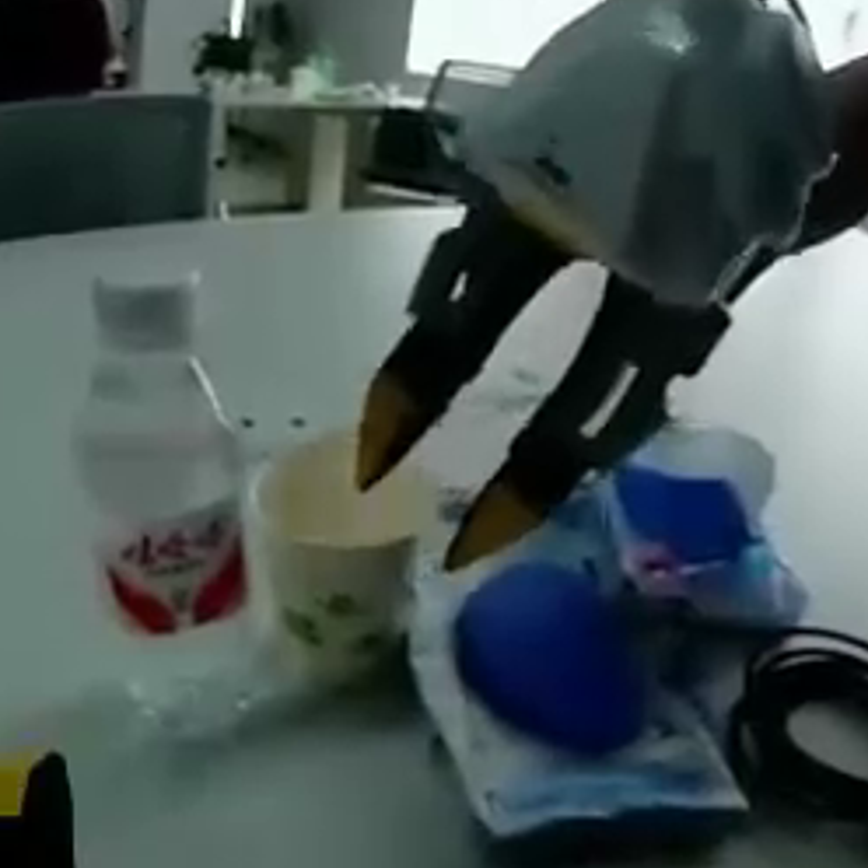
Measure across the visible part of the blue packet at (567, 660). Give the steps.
True size: about 8.8 cm
Edge pixels: (458, 624), (647, 687)
Apparent size = sqrt((647 - 458)^2 + (687 - 624)^2) = 199 px
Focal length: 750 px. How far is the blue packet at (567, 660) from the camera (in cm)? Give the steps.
Distance = focal length * true size / apparent size = 750 * 8.8 / 199 = 33.2 cm
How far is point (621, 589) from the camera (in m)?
0.360
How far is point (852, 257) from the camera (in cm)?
128.0
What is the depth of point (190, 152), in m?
0.972
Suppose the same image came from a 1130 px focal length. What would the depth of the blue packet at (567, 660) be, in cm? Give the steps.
Distance = focal length * true size / apparent size = 1130 * 8.8 / 199 = 50.0 cm
